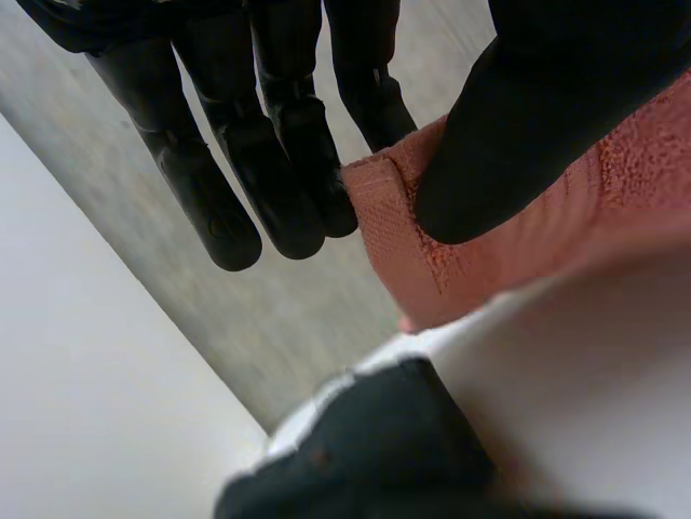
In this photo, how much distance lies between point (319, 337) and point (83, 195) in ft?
1.279

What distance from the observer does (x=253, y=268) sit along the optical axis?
605 mm

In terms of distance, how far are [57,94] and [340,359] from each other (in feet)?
1.759

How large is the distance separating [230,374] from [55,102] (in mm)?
448

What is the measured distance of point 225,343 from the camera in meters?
0.617

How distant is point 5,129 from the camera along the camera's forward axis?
56.1 cm

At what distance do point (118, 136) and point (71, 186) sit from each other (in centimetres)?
9.8

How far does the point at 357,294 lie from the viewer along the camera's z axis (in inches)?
24.20

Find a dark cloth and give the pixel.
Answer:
(378, 455)

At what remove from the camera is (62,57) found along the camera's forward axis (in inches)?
22.18

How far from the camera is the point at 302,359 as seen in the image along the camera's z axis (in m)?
0.624

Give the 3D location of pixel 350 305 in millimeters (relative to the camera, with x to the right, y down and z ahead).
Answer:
(6, 61, 616)

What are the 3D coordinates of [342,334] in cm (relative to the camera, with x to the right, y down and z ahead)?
(-0.5, 10.5, 62.1)

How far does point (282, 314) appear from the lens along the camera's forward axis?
61.4 cm

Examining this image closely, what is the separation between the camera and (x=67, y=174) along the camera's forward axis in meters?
0.588
